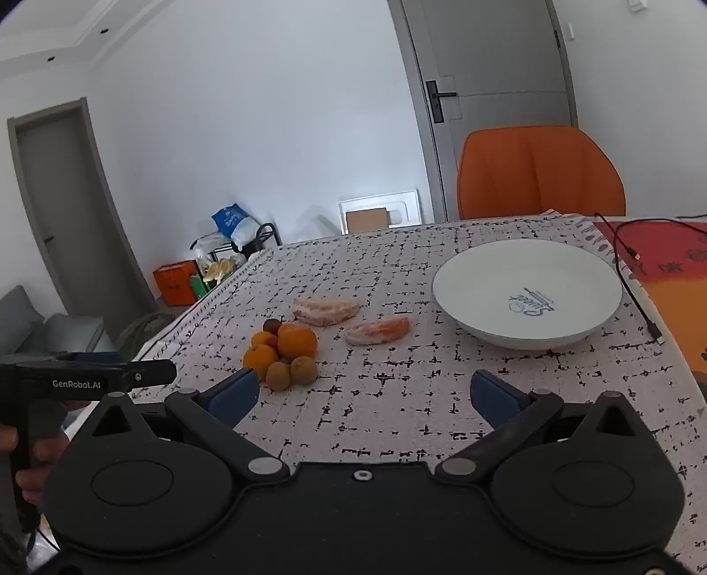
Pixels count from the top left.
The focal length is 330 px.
[request] Edge to edge, how wide is the small yellow fruit seen at 303,368?
[reply] 2.6 cm
[request] In this picture, how far from the camera is the white plate seen at 516,294?
[reply] 34.1 cm
[request] Checking: how far is the small yellow fruit seen at 303,368 from my camera right now?
[reply] 29.5 cm
